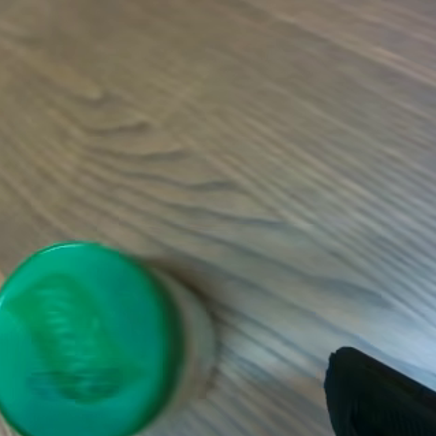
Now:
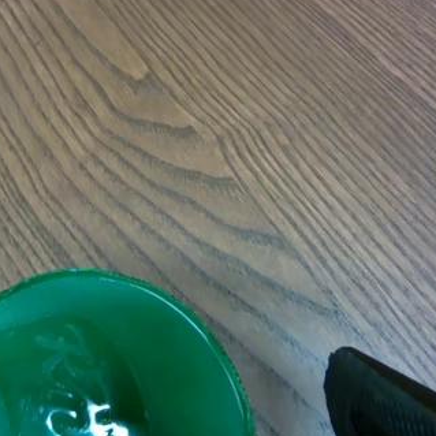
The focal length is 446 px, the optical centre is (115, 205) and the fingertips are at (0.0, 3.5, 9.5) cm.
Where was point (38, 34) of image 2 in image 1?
[19, 92]
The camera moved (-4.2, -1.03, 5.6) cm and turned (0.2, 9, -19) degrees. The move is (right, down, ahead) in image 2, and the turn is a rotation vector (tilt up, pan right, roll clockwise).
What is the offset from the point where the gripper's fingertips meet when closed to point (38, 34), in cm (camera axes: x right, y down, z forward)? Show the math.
In image 1: (19, 92)
Lens distortion: small
With the camera's turn undone = (19, 92) rotated by (-0.2, -9, 19) degrees = (-12, 51)
Disparity in x = -12 − 38 = -50 px
Pixels from centre = -12 − 115 = -127 px
Depth = (focal length × move right − pixels from centre × move ahead) / disparity = (446 × (-4.2) − (-127) × 5.6) / (-50) = (-1873.2 − (-711.2)) / (-50) = -1162 / (-50) = 23.2 cm
Right of the camera = (x − centre x) × depth / focal length = (38 − 115) × 23.2 / 446 = -4.0 cm
Down from the camera = (y − centre y) × depth / focal length = (34 − 205) × 23.2 / 446 = -8.9 cm
Offset = (right, down, depth) − fingertips = (-4.0, -8.9, 23.2) − (0.0, 3.5, 9.5) = (-4.0, -12.4, 13.7) cm
Would closing now pinch that exact spot? no
